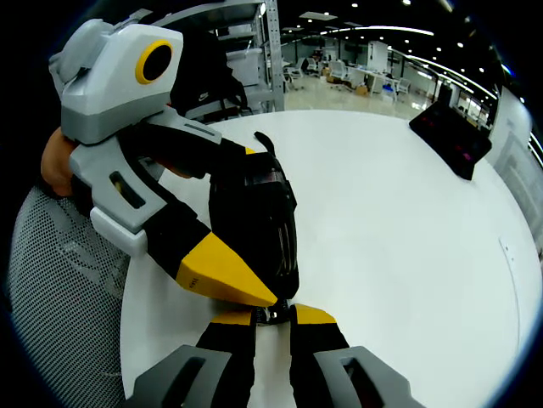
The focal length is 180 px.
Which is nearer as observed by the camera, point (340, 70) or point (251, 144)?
point (251, 144)

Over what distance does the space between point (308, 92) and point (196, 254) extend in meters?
3.710

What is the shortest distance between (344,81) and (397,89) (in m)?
1.441

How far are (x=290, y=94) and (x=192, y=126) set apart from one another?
11.039 feet

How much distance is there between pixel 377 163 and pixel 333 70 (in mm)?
4305

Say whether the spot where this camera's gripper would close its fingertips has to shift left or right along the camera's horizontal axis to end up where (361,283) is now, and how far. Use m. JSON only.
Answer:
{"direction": "right", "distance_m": 0.071}

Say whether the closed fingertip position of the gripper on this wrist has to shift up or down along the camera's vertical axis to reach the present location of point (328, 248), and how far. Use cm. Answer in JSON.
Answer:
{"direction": "up", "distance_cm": 3.3}

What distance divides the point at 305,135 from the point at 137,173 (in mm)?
276

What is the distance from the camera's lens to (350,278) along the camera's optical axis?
13.5 cm

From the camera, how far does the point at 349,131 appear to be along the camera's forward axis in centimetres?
30.2

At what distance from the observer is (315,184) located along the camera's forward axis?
8.16 inches

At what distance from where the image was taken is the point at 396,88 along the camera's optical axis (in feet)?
9.088

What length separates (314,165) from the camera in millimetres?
230

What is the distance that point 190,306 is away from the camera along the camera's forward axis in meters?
0.127

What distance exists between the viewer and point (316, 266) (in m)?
0.145

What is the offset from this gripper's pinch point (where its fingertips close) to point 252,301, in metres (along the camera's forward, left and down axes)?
(-0.044, 0.014, -0.020)

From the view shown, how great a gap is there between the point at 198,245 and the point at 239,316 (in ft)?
0.152

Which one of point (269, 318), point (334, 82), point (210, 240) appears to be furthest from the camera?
point (334, 82)

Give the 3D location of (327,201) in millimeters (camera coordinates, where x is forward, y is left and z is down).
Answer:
(189, -59, -15)

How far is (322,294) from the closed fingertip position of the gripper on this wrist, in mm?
36

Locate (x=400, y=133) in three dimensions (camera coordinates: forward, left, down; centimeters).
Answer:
(31.4, -29.9, -19.4)

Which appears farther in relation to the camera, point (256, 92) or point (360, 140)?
point (256, 92)

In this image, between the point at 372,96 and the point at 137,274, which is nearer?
the point at 137,274

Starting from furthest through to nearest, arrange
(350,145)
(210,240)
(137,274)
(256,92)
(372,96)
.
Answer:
(372,96) → (256,92) → (350,145) → (137,274) → (210,240)

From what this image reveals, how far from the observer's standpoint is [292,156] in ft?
0.803

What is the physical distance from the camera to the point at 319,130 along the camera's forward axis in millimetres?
301

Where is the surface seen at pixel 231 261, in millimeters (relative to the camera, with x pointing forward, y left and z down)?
(79, 19, 21)
